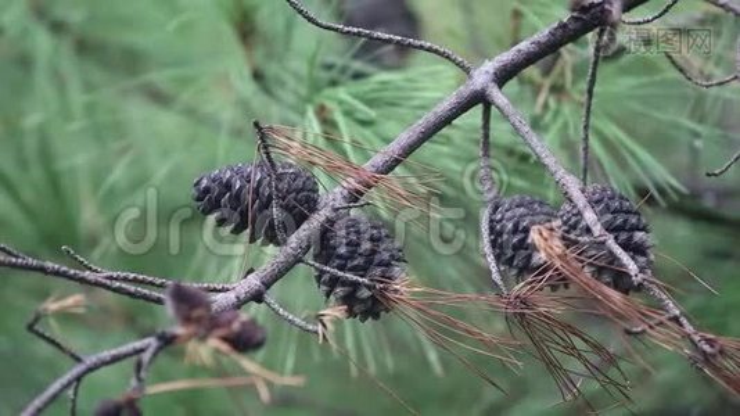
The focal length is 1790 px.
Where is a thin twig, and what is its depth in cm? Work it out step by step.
Position in the image: (488, 198)
Endpoints: (484, 103), (500, 293)
Size in pixels = √((500 - 484)² + (293 - 103)²) = 191 px
True size ≈ 8.0 cm
Distance from the camera = focal length · true size / size in pixels = 1790 · 8.0 / 191 = 75.0 cm
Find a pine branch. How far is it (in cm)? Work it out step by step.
Position in the image: (593, 218)
Endpoints: (488, 90), (707, 354)
Size in pixels = √((707 - 488)² + (354 - 90)²) = 343 px
True size ≈ 13.3 cm
Distance from the camera = focal length · true size / size in pixels = 1790 · 13.3 / 343 = 69.4 cm
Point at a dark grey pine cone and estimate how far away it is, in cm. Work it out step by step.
Position in the image: (257, 198)
Endpoints: (193, 197), (318, 200)
Size in pixels = √((318 - 193)² + (200 - 197)²) = 125 px
True size ≈ 5.3 cm
Distance from the camera = focal length · true size / size in pixels = 1790 · 5.3 / 125 = 75.9 cm
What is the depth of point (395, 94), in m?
1.000
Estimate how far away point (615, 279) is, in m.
0.698
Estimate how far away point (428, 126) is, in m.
0.733
